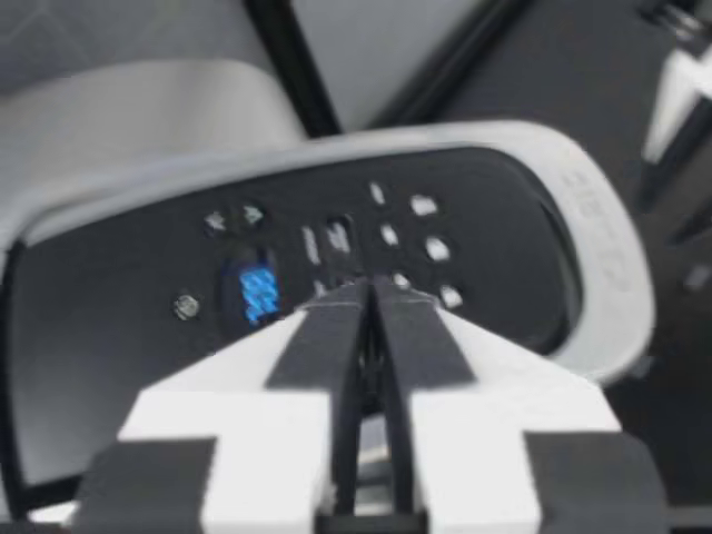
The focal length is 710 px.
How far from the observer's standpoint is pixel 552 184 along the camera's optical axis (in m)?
0.23

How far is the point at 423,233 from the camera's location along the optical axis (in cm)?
21.9

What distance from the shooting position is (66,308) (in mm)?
221

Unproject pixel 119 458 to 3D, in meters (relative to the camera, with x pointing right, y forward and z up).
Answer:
(-0.021, 0.059, -0.016)

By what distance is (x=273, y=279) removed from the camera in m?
0.21

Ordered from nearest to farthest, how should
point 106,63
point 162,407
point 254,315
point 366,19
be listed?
point 162,407 < point 254,315 < point 106,63 < point 366,19

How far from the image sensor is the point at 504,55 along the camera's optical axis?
1.967 feet

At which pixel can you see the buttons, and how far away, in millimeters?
(423, 205), 223 millimeters

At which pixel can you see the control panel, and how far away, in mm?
(333,256), 216 mm

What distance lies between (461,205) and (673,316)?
325 millimetres

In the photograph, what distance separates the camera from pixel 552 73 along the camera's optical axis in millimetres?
583

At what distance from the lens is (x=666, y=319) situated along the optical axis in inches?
19.29

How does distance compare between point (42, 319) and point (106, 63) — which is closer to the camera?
point (42, 319)

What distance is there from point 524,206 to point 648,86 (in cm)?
38.8

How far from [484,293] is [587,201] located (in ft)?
0.16

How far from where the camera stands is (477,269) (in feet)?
0.70

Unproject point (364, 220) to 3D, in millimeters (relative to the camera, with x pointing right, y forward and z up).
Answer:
(-4, 221, 13)

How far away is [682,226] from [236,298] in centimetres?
39.4

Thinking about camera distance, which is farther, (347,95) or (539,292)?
(347,95)
